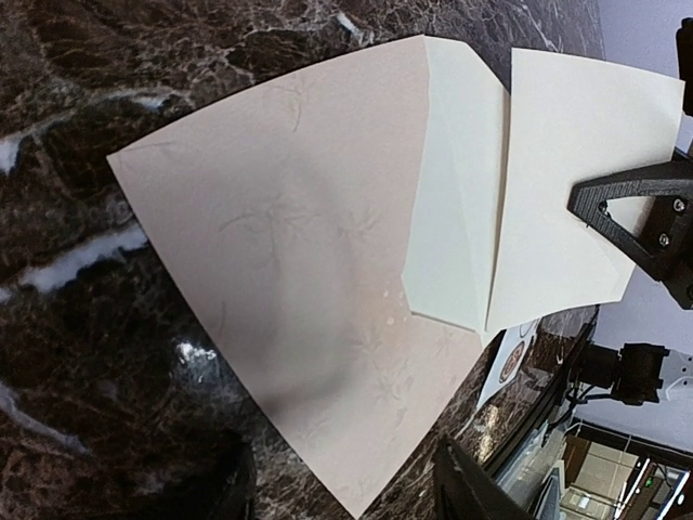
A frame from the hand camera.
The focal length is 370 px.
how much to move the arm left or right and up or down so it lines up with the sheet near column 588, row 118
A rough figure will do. right: 109 mm; up: 92 mm
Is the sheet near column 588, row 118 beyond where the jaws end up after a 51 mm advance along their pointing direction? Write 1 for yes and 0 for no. 1
